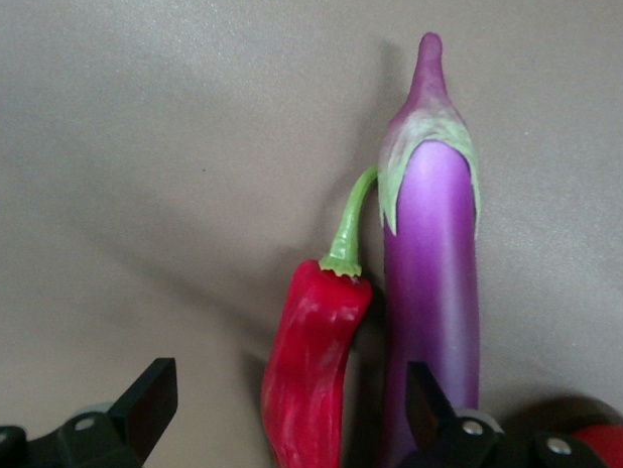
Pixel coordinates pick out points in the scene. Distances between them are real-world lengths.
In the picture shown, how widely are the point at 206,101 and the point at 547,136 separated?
148 mm

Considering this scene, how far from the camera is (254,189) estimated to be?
176mm

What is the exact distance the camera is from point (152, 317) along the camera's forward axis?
0.19 meters

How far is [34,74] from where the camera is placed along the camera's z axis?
0.563 ft

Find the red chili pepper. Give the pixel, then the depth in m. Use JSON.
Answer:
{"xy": [308, 374], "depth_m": 0.148}

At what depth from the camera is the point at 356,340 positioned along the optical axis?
0.611 ft

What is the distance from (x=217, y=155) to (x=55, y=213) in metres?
0.08

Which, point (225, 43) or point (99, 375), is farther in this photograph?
point (99, 375)

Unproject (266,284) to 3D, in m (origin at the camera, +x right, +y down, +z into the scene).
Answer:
(-0.021, 0.024, 0.183)

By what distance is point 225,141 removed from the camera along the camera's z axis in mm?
173

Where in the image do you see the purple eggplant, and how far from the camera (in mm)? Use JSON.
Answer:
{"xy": [432, 281], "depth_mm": 142}

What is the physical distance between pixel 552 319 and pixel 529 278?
0.076 ft

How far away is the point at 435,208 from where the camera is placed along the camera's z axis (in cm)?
13.7

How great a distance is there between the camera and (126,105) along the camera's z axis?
172mm

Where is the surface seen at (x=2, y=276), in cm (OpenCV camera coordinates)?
(-14.9, 2.1, 18.8)

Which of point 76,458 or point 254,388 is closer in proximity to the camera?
point 76,458

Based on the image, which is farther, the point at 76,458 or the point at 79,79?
the point at 79,79

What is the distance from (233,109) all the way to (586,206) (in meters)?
0.16

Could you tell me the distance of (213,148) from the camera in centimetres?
17.4
